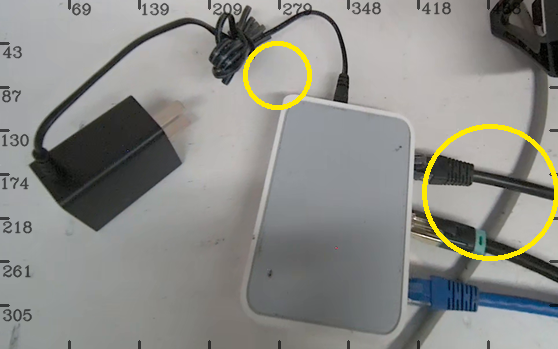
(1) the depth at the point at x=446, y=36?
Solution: Approx. 24.2 cm.
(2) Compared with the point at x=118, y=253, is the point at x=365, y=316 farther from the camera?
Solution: No.
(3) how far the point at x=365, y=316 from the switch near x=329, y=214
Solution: Approx. 4.3 cm.
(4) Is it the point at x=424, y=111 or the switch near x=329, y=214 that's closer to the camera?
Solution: The switch near x=329, y=214.
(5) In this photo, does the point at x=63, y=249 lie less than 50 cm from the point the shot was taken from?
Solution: Yes.
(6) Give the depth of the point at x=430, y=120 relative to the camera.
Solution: Approx. 21.9 cm.
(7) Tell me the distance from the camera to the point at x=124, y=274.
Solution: Approx. 19.4 cm.
